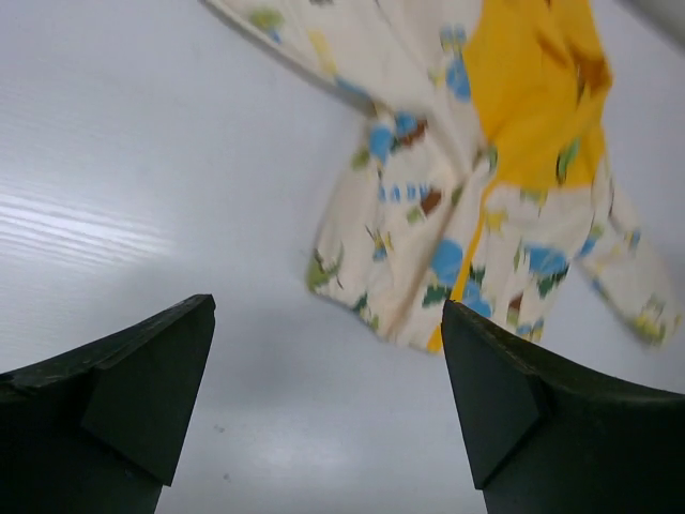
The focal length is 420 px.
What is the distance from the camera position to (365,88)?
1.202 ft

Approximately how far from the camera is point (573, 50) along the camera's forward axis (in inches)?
17.56

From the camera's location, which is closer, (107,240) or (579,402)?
(579,402)

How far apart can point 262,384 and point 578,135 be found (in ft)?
1.459

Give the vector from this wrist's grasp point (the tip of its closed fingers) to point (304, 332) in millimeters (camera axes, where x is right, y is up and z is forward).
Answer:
(-27, -46, 222)

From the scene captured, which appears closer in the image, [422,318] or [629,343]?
[422,318]

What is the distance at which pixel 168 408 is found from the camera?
0.372ft

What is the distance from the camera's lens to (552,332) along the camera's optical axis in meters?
0.517

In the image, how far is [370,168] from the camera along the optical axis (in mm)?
369

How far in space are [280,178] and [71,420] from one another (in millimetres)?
309

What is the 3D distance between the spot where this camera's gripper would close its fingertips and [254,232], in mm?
219

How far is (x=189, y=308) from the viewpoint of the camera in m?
0.130

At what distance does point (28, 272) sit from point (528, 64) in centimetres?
47.9

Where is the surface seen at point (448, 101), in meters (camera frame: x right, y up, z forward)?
(0.100, 0.150, 0.394)

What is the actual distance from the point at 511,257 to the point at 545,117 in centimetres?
15.4

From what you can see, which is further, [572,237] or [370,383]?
[572,237]

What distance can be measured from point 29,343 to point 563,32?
55.9 centimetres

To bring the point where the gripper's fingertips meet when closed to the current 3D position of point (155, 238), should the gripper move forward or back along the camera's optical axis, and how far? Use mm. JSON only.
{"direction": "forward", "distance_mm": 171}

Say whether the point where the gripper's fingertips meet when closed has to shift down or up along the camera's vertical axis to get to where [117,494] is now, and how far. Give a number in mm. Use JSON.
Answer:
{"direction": "down", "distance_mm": 33}

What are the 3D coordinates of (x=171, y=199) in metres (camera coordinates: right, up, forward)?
(-0.131, 0.047, 0.322)

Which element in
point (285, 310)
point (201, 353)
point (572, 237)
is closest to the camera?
point (201, 353)

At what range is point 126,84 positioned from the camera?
0.315m

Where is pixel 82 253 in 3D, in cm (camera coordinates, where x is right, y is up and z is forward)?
(-18.8, 0.6, 30.2)

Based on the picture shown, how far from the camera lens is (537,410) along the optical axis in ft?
0.246

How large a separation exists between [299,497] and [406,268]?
0.745ft

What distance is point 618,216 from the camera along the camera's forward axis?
1.870 ft

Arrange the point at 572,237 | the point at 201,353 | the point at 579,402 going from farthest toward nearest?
1. the point at 572,237
2. the point at 201,353
3. the point at 579,402
